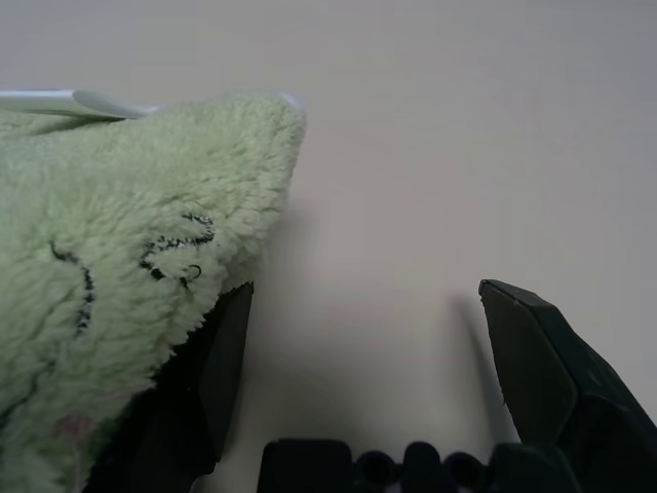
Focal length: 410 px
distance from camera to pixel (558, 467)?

Roughly 61mm from the viewpoint.

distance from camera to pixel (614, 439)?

Roughly 70mm from the viewpoint.

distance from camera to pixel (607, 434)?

Roughly 71mm from the viewpoint.

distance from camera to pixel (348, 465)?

Roughly 63mm from the viewpoint.

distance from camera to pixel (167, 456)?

Roughly 77mm from the viewpoint.

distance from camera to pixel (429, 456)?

Roughly 65mm from the viewpoint.

